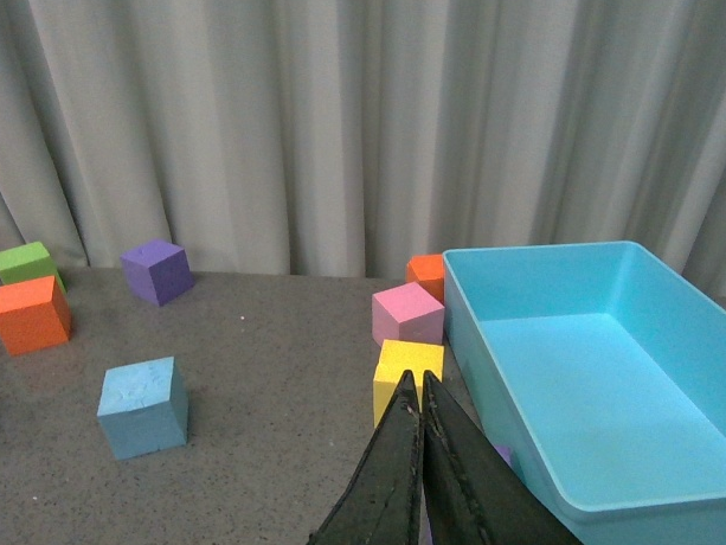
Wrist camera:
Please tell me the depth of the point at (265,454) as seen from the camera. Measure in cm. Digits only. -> 41.7
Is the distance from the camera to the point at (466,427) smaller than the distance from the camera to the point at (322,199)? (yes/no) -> Yes
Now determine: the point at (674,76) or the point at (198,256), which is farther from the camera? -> point at (198,256)
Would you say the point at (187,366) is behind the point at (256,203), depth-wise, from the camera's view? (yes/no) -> No
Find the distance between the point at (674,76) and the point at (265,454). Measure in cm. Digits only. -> 61.3
